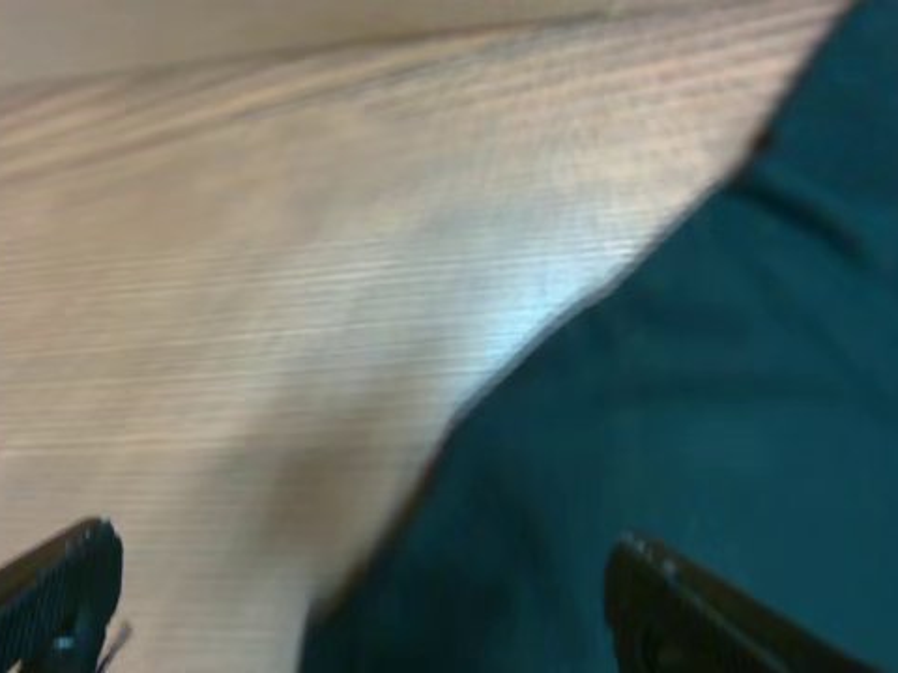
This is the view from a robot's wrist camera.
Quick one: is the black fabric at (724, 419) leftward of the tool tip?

no

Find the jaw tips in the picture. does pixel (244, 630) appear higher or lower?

lower

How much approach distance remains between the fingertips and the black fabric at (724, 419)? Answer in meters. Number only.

0.108

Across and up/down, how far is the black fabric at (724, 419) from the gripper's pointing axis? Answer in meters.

right by 0.126, down by 0.047

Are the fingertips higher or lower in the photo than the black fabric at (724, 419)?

lower

